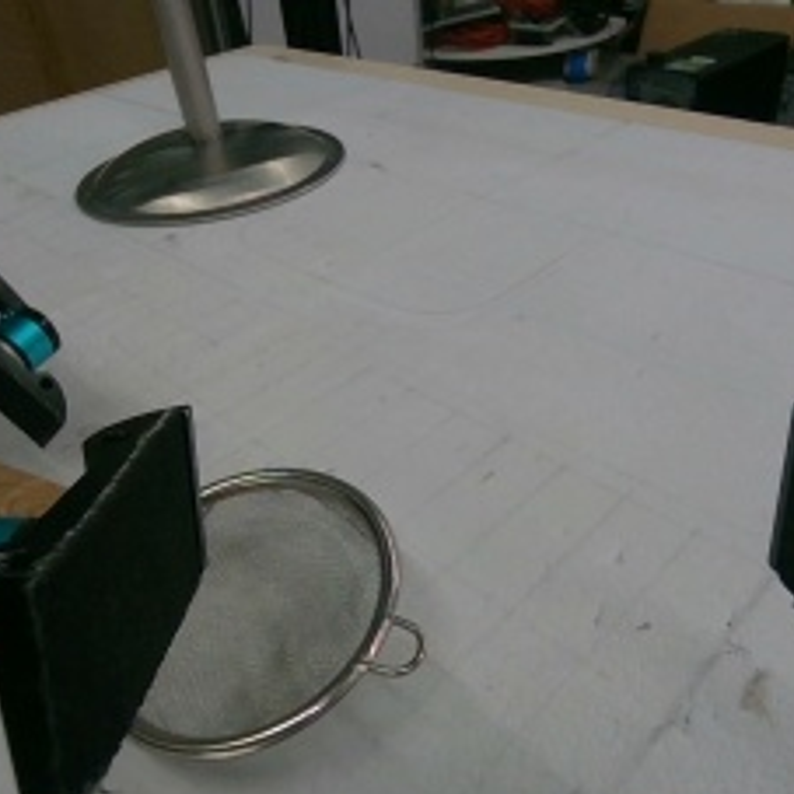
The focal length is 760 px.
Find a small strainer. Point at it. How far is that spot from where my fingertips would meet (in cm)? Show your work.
Where the fingertips would meet: pixel (468, 463), depth ≈ 11.2 cm
Small strainer: pixel (288, 620), depth ≈ 17.7 cm
Ahead = object depth − fingertip depth = 17.7 − 11.2 = 6.5 cm
Right of the fingertips ≈ -3.7 cm
Down from the fingertips ≈ 4.1 cm
Straight-line distance = √(ahead² + right² + down²) = √(6.5² + (-3.7)² + 4.1²) = 8.5 cm
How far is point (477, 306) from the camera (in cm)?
28.4
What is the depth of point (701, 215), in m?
0.328
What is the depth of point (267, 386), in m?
0.254
